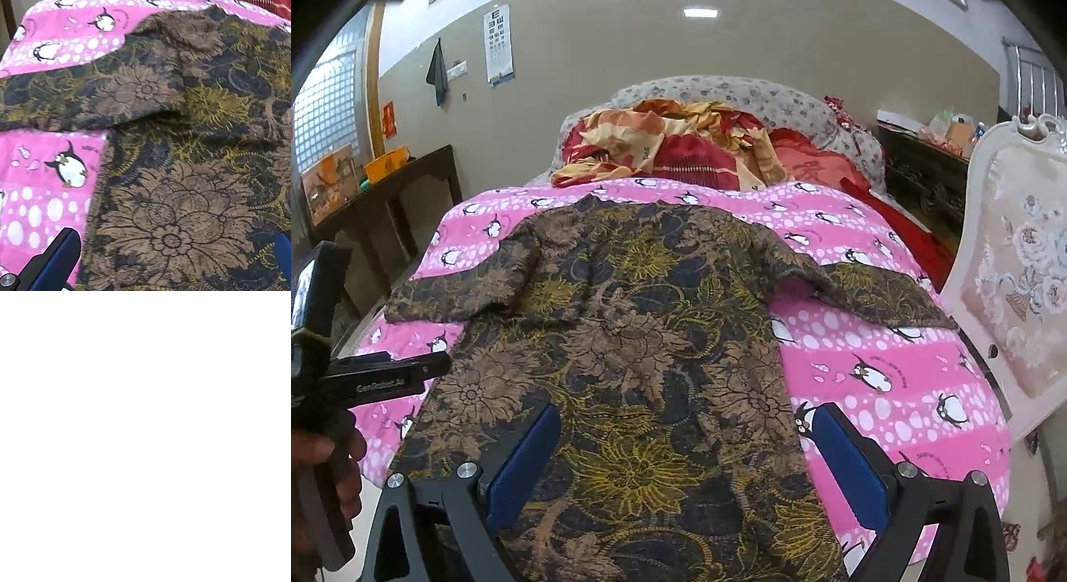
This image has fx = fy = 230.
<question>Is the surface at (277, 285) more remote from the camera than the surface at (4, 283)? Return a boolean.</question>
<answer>True</answer>
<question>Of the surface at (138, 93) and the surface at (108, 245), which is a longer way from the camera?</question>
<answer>The surface at (138, 93)</answer>
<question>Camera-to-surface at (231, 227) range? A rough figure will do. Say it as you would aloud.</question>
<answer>Seven inches</answer>
